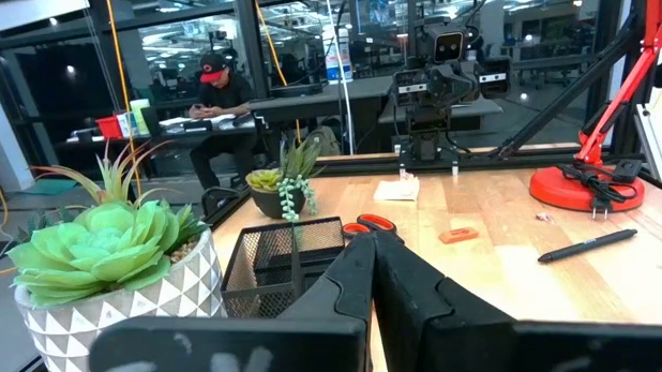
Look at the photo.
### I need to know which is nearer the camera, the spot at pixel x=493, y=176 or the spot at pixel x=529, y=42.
I'd say the spot at pixel x=493, y=176.

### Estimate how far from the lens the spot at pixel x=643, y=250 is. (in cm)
That's 39.4 cm.

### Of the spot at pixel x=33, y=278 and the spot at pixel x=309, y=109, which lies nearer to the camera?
The spot at pixel x=33, y=278, it seems.

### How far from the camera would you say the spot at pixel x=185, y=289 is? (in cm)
It's 23.9 cm away.

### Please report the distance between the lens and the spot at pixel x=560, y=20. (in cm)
It's 298.0 cm away.

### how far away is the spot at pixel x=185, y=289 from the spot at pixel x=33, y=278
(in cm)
Somewhere around 8.7 cm.

